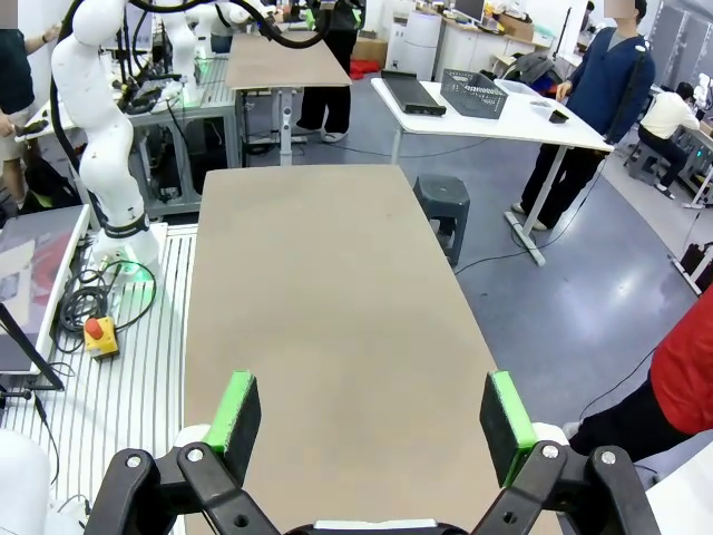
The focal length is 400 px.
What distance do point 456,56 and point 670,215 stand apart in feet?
9.343

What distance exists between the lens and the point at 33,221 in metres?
1.021

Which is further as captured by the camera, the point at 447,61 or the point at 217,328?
the point at 447,61

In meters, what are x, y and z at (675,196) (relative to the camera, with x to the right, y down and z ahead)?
(3.539, -0.905, 3.456)

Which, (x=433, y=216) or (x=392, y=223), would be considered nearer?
(x=392, y=223)

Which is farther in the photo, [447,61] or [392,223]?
[447,61]

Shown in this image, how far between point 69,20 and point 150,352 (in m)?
0.757

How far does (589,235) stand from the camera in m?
2.654

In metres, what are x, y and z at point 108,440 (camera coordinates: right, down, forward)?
(-0.528, 0.344, 0.692)

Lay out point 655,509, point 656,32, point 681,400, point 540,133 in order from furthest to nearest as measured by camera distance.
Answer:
point 656,32, point 540,133, point 681,400, point 655,509

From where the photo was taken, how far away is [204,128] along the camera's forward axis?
2.404m

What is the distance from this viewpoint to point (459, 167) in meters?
3.047

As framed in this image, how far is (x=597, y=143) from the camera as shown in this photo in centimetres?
174.9

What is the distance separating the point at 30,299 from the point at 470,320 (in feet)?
3.649

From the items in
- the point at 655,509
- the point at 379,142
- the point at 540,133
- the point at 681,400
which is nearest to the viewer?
the point at 655,509

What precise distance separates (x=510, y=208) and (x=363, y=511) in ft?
8.430

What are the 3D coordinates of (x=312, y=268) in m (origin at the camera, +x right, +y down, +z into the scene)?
(-0.103, -0.022, 0.902)

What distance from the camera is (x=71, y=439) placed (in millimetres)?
670

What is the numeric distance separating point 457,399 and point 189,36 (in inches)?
70.94

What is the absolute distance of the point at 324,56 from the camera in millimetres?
2035

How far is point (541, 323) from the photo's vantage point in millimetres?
2046

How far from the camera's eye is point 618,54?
1535 millimetres

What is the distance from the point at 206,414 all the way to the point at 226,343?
15.0 centimetres
